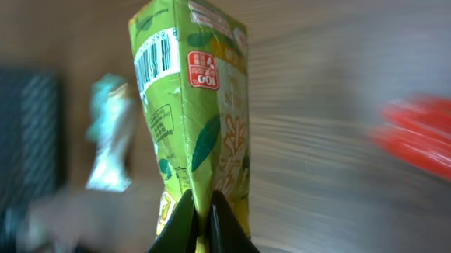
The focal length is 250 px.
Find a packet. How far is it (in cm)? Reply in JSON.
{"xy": [188, 39], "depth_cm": 9.2}
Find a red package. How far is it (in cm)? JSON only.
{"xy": [417, 136], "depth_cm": 18.9}
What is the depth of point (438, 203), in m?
0.224
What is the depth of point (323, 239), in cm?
28.3
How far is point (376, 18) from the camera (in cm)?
25.1
